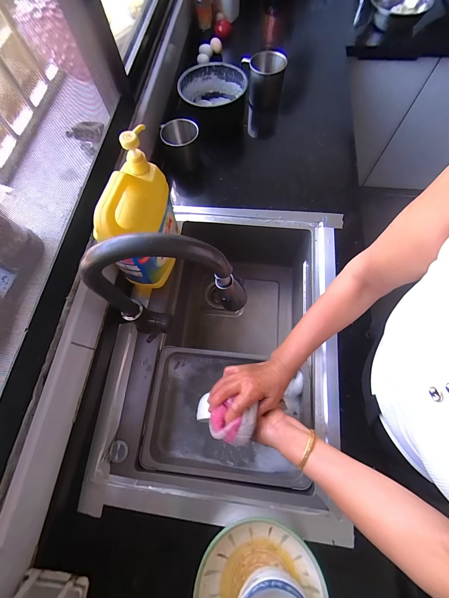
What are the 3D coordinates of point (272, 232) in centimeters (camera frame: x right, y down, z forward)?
(13.7, -19.0, 72.2)

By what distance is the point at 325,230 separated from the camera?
0.677 meters

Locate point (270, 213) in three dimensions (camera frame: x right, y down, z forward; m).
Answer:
(0.130, -0.240, 0.709)

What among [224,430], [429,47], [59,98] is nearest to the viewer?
[224,430]

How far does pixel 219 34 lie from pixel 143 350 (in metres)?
1.299

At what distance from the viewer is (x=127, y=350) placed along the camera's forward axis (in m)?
0.591

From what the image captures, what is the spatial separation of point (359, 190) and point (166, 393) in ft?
5.608

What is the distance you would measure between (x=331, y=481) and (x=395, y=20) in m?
1.462

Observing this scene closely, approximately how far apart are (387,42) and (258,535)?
1.572 m

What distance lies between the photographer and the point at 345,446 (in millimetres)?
484

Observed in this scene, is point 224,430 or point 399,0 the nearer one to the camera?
point 224,430

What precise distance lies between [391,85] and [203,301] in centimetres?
123.3

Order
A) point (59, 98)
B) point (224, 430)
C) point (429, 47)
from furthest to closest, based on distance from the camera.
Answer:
point (429, 47) → point (59, 98) → point (224, 430)

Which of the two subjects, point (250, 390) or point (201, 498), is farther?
point (201, 498)

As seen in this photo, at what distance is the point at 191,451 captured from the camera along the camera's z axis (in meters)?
0.569

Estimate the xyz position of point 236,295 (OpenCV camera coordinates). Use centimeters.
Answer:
(2.1, -0.6, 47.1)

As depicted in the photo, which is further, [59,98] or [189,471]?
[59,98]

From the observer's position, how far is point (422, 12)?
946 millimetres

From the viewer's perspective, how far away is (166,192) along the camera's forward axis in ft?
1.627

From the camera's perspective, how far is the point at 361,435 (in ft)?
1.601

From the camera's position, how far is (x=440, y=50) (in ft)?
3.345

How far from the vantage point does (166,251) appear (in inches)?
11.51

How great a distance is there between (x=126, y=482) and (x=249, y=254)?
66.1cm
